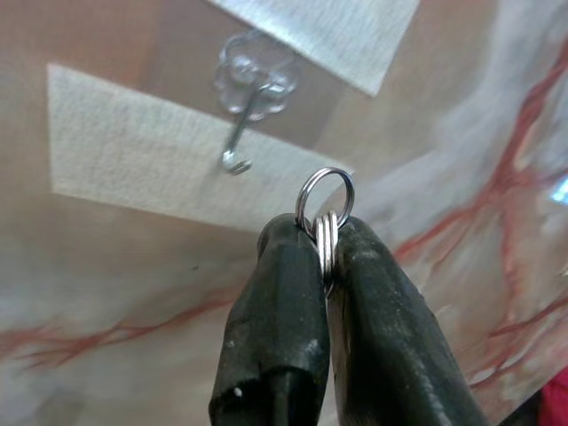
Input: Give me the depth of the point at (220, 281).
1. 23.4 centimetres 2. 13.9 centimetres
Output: 2.
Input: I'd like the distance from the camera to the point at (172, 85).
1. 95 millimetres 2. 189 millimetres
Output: 1.
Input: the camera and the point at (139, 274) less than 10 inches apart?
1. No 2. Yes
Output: 2.
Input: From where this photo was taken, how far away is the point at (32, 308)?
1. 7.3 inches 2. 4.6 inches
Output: 2.
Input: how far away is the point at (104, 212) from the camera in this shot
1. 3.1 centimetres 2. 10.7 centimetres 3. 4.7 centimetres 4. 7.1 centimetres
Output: 2.
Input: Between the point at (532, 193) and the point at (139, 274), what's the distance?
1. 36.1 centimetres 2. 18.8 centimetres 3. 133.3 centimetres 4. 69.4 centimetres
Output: 2.
